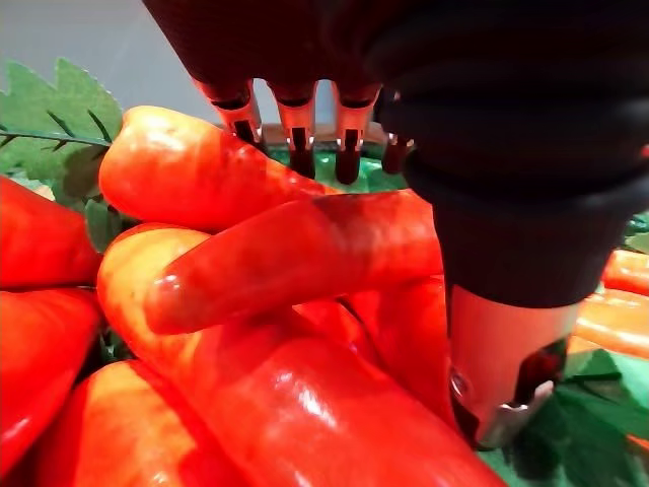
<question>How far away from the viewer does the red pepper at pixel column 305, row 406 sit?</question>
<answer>approximately 6.5cm</answer>
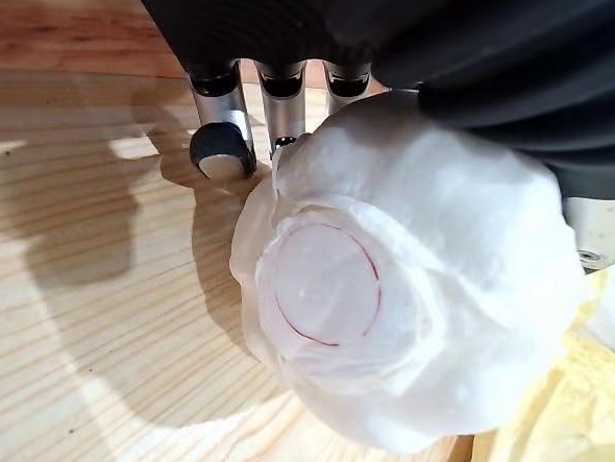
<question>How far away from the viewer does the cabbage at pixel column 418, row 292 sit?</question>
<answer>approximately 6.4cm</answer>
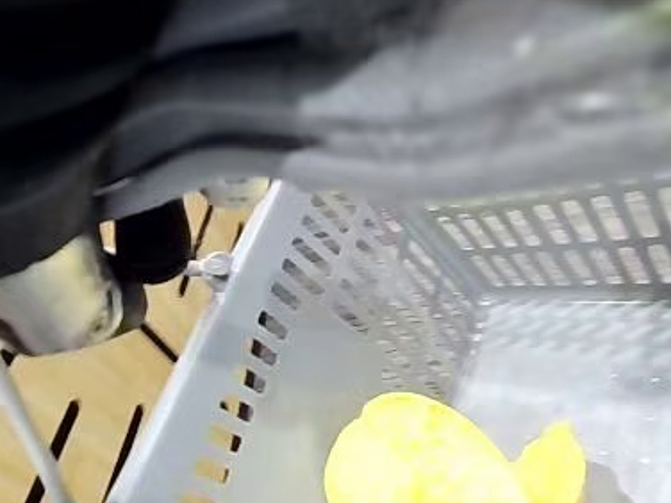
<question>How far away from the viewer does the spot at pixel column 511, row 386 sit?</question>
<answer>approximately 35.5cm</answer>
